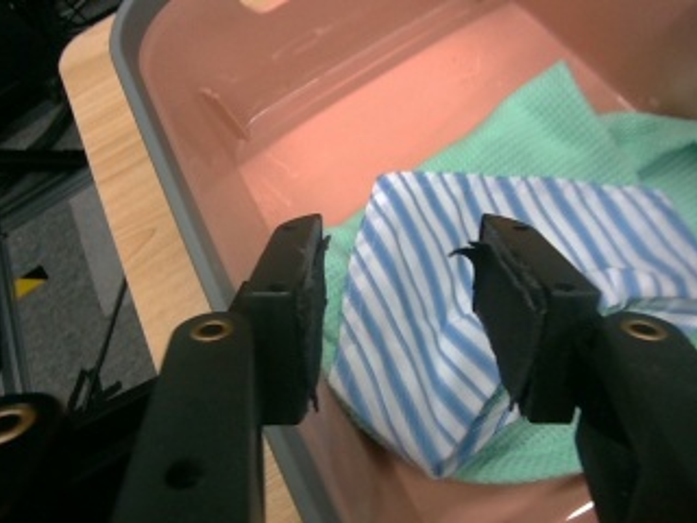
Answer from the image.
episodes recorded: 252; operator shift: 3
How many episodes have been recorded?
252 episodes have been recorded.
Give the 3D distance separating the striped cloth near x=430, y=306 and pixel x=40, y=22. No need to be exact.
about 156 centimetres
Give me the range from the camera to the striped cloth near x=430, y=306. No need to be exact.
about 17 centimetres
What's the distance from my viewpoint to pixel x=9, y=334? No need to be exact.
about 113 centimetres
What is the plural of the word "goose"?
The plural of "goose" is "geese".
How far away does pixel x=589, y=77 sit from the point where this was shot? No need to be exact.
about 22 centimetres
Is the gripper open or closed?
The gripper is open.
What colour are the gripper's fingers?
The gripper's fingers are black.
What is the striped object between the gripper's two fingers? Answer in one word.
Cloth
